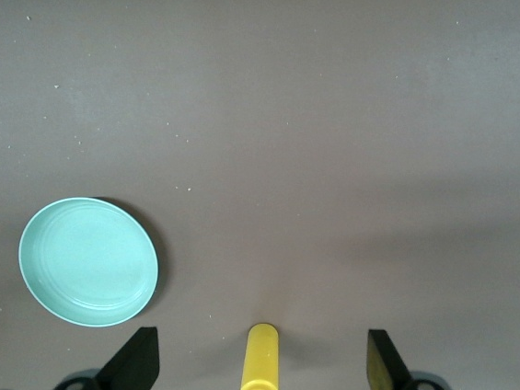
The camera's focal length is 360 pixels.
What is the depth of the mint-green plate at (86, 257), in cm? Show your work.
Real size ≈ 19.9 cm
Opposite edges: (38, 212), (138, 312)
Size in the image = √((138 − 38)² + (312 − 212)²) = 141 px
Distance from the camera = focal length × real size ÷ size in the image = 360 × 19.9 ÷ 141 = 50.8 cm
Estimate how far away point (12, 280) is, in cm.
54.5
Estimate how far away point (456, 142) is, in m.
0.501
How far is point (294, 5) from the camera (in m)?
0.462
